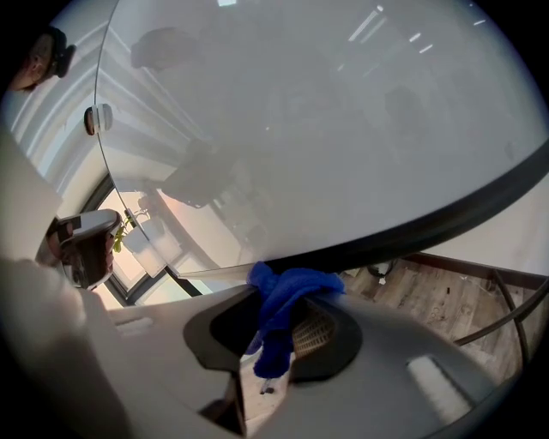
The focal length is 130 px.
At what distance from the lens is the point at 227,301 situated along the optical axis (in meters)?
0.071

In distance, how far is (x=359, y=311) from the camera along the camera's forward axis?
0.196 ft

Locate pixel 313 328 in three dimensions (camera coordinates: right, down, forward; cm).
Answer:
(2.8, 7.6, 7.4)

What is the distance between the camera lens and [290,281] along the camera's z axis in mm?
88

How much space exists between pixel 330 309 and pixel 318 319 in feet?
0.037

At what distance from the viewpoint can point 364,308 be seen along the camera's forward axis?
62 mm

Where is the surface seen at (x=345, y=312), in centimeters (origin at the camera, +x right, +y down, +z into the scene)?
(4.2, 5.5, 6.2)

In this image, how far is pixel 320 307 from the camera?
71 millimetres

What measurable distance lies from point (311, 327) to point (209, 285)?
0.714 m

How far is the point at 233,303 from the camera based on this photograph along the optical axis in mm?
69

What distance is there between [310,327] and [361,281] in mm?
1027

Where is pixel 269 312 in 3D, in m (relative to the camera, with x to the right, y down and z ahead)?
(-0.004, 0.076, 0.094)

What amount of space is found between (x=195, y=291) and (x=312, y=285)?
56.7 cm

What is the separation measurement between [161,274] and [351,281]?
57.71 inches

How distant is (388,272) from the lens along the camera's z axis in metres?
0.715

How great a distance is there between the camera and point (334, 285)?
0.091 meters

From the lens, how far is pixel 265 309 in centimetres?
9.3
